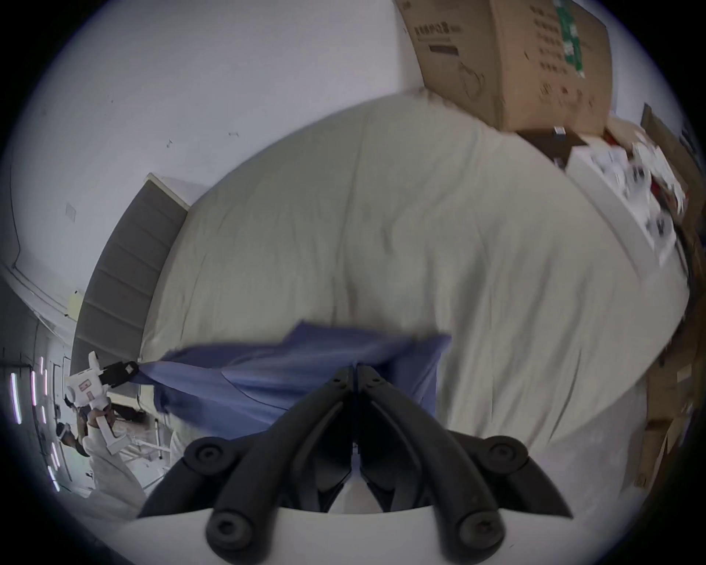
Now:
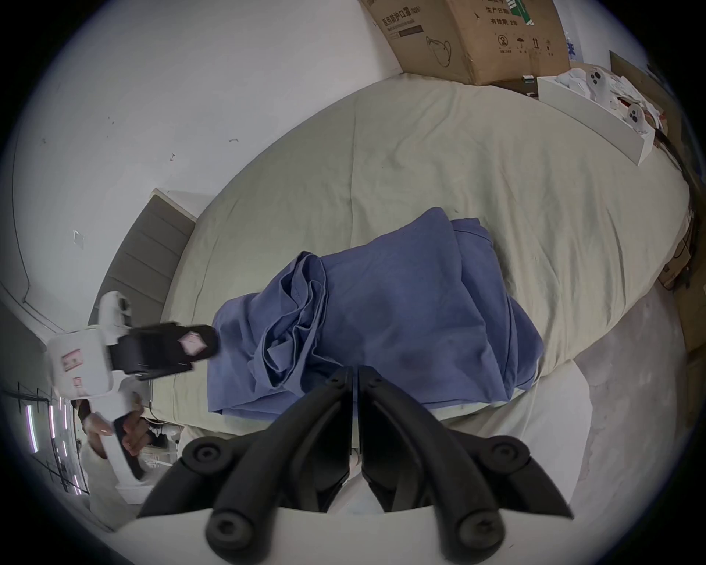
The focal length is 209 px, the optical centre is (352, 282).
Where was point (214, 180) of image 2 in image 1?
[210, 171]
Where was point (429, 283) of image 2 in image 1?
hidden
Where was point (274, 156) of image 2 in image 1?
[272, 164]
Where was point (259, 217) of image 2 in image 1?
[248, 251]
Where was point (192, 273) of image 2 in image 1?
[180, 280]
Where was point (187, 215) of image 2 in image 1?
[180, 202]
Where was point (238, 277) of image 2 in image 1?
[224, 316]
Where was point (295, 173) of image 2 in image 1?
[288, 207]
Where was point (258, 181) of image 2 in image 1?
[252, 195]
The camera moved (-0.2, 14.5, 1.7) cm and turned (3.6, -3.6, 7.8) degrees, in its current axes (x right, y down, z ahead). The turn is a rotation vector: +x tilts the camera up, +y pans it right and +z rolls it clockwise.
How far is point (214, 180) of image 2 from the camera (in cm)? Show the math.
In image 1: (210, 171)
Lens distortion: too large to triangulate
Depth ≈ 96.4 cm
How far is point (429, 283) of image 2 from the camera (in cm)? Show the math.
In image 1: hidden, so can't triangulate
Depth ≈ 18.6 cm
